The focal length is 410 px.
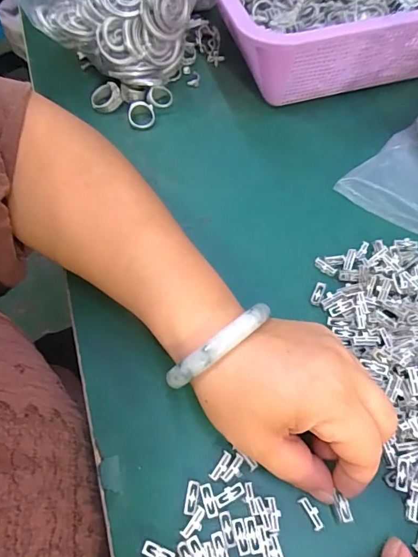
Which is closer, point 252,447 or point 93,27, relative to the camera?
point 252,447

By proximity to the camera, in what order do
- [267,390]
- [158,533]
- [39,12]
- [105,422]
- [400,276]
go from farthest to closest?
[39,12], [400,276], [105,422], [158,533], [267,390]

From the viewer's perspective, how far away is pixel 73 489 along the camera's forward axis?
8.62 inches

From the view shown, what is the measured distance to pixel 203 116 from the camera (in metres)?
0.372

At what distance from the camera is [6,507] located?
182 millimetres

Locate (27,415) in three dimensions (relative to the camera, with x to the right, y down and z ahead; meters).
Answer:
(-0.093, 0.070, 0.208)

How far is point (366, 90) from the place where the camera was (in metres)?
0.385

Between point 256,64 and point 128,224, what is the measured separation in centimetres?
18.8

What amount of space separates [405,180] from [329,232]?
78 millimetres

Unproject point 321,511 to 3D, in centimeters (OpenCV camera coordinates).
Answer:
(6.0, 12.4, 21.6)

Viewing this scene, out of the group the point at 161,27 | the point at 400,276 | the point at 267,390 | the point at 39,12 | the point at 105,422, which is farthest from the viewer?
the point at 39,12

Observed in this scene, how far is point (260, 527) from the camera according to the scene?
21.0cm

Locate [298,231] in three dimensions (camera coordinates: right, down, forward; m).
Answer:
(0.068, -0.035, 0.310)

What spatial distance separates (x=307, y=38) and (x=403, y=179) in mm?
126

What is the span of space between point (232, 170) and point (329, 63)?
0.380ft

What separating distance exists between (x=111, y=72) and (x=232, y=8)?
0.120 metres

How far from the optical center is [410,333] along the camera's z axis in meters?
0.251

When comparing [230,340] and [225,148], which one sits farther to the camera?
[225,148]

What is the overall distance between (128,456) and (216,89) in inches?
12.80

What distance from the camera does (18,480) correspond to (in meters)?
0.190

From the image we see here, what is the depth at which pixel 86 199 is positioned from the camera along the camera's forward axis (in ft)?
0.787

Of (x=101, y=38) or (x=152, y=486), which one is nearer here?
(x=152, y=486)

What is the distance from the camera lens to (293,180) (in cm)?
33.1
